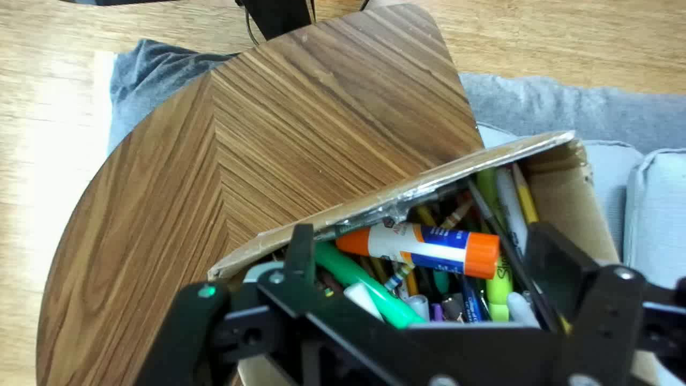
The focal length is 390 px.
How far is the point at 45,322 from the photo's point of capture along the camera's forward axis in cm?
30.7

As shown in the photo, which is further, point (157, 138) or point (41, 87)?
point (41, 87)

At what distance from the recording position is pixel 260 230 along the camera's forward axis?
0.993 feet

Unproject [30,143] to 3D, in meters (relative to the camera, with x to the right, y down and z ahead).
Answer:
(-0.875, -0.143, 1.096)

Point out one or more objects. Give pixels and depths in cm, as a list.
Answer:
- glue stick (418, 250): 24.0 cm

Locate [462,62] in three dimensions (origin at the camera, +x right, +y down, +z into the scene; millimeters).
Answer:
(322, -362, 1078)

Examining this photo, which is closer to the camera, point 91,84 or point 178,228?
point 178,228

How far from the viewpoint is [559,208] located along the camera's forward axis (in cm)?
22.7

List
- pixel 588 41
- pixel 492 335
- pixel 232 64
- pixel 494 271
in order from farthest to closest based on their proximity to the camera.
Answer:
pixel 588 41
pixel 232 64
pixel 494 271
pixel 492 335

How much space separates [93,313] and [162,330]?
0.882 feet

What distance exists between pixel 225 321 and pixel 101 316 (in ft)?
0.861

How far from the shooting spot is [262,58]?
295 mm

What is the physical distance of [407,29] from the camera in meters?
0.287

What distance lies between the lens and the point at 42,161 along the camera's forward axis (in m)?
1.100

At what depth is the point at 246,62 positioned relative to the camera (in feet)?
0.972

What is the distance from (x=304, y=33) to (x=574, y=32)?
1063mm

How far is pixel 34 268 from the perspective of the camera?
1126 millimetres

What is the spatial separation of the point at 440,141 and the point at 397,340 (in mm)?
229
